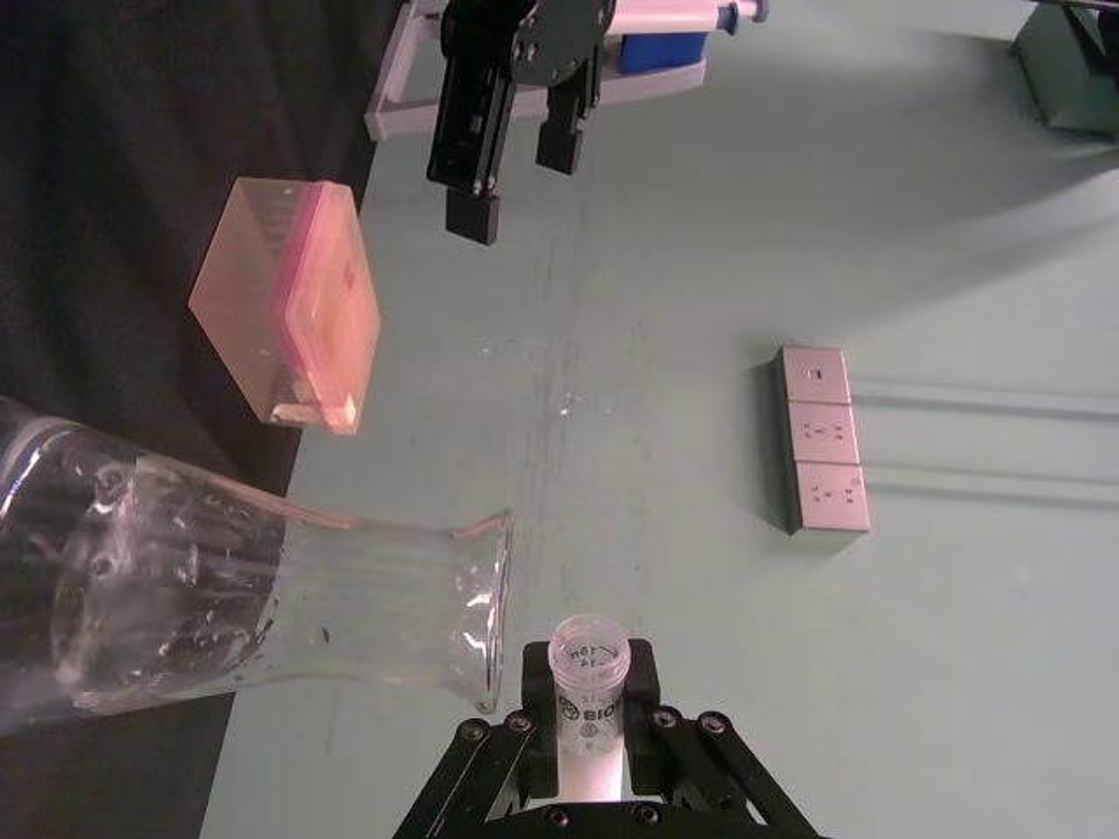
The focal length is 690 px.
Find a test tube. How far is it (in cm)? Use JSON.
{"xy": [588, 651], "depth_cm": 14.6}
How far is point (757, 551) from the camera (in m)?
0.809
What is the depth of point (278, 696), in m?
0.704
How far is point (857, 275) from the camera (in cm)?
100.0
